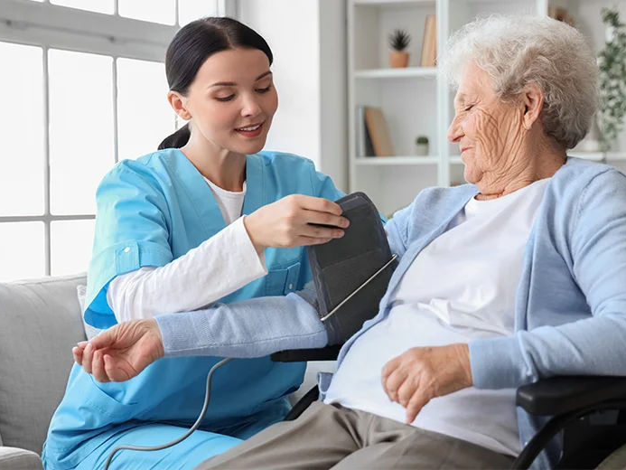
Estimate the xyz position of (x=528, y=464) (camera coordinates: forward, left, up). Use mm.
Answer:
(1217, -279, -296)

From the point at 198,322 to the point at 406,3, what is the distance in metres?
2.90

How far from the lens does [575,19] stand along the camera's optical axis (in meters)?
4.05

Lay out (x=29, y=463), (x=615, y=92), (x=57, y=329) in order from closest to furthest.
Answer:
(x=29, y=463)
(x=57, y=329)
(x=615, y=92)

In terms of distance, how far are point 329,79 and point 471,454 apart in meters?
2.90

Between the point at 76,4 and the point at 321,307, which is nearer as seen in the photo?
the point at 321,307

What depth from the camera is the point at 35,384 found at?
7.40 ft

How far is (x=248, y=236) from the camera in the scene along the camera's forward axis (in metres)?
1.60

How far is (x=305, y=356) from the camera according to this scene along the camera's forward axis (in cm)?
166

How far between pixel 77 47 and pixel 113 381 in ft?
5.95

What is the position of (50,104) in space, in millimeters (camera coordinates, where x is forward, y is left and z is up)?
(3137, 854, 425)

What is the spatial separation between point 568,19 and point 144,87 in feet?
5.75

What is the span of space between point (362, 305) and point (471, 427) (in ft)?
1.21

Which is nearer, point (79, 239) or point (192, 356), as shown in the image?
point (192, 356)

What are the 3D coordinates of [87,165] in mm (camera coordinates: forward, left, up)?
(3328, 779, 239)

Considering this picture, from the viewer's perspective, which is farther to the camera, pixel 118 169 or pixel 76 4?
pixel 76 4

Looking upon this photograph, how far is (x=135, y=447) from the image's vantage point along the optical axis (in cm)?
169

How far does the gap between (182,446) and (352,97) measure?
2.72 metres

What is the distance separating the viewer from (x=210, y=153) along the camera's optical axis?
1895mm

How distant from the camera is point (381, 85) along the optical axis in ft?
14.5

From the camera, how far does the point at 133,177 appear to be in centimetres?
180

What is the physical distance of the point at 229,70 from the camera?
183cm

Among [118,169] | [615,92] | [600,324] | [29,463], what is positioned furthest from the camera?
[615,92]
